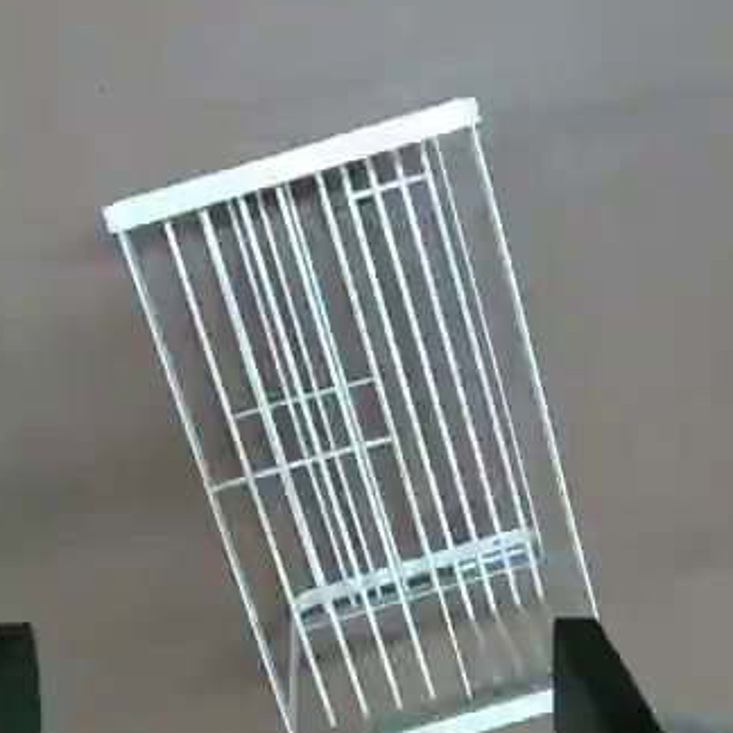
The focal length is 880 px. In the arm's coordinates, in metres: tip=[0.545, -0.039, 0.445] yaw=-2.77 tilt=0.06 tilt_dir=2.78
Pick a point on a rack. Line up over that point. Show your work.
Rack: at (349, 428)
Spot straight below the gripper: (311, 301)
Gap right in the picture ≈ 0.024 m
Gap up in the picture ≈ -0.087 m
Picture right, in the arm's axes = (cos(yaw), sin(yaw)) = (cos(-2.77), sin(-2.77)) = (-0.932, -0.363)
Picture up, in the arm's axes = (-sin(yaw), cos(yaw)) = (0.363, -0.932)
Move = gap right · picture right + gap up · picture up = 0.024 · (-0.932, -0.363) + (-0.087) · (0.363, -0.932) = (-0.054, 0.072) m
Target = tip + move = (0.545, -0.039) + (-0.054, 0.072) = (0.491, 0.033) m
Distance to move = √((-0.054)² + 0.072²) = 0.090 m
Lined up before moving (within 0.02 m)? 0.090 ≥ 0.02, so no
